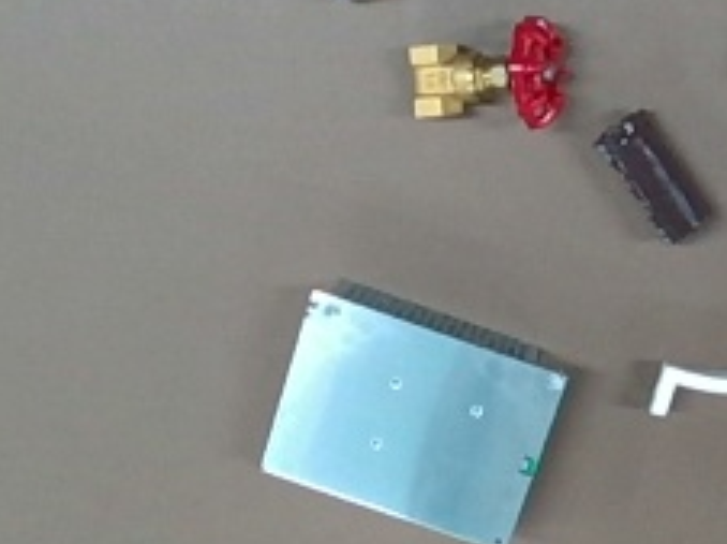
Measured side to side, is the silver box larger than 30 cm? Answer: No
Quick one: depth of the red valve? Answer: From the lens, the red valve is about 57 cm away.
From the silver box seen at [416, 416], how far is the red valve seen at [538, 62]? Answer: A string stretched from the silver box seen at [416, 416] to the red valve seen at [538, 62] would measure 18 cm.
